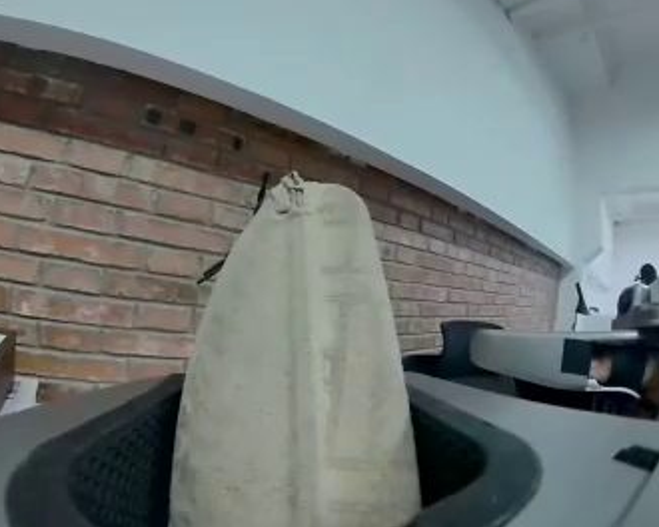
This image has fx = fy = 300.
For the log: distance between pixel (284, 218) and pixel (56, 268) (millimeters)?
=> 564 mm
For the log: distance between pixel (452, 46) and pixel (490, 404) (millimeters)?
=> 1237 mm
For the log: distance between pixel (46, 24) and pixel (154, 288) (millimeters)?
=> 519 mm
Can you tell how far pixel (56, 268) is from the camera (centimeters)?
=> 41.6 cm
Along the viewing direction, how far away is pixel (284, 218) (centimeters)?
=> 11.1 cm
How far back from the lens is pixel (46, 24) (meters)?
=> 0.256 m
